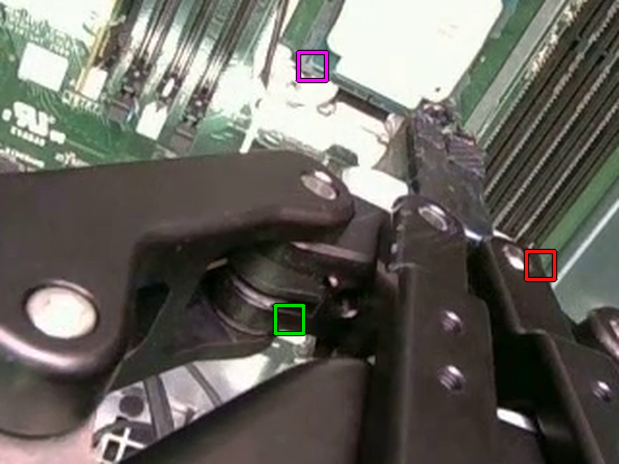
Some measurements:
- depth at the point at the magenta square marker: 23.6 centimetres
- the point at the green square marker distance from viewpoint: 11.6 centimetres
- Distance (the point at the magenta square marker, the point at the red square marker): 12.3 centimetres
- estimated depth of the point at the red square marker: 13.5 centimetres
